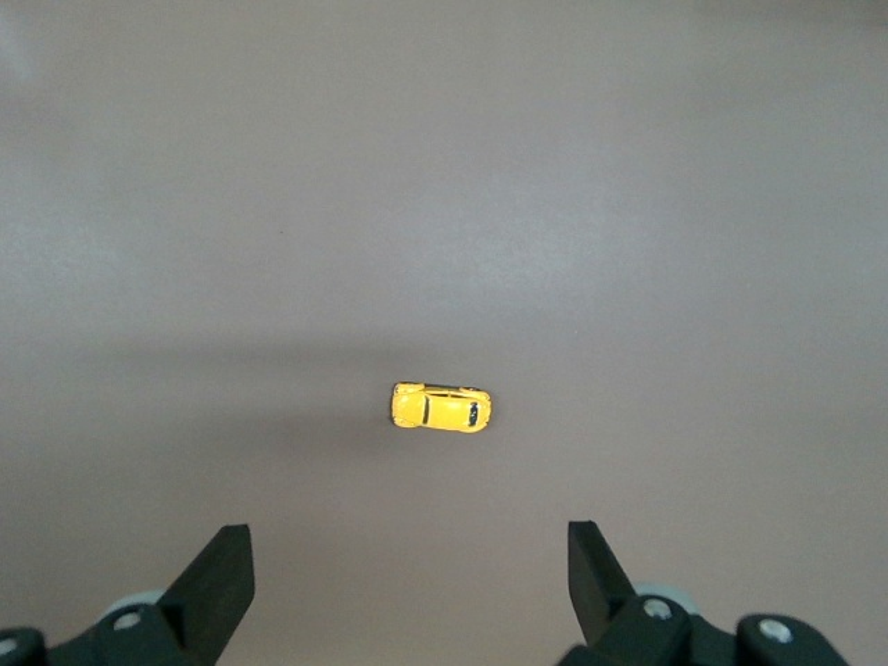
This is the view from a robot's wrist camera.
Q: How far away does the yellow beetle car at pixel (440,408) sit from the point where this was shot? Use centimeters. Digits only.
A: 56.9
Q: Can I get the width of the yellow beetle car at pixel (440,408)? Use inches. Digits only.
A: 1.7
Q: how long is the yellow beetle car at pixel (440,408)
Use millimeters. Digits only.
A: 109
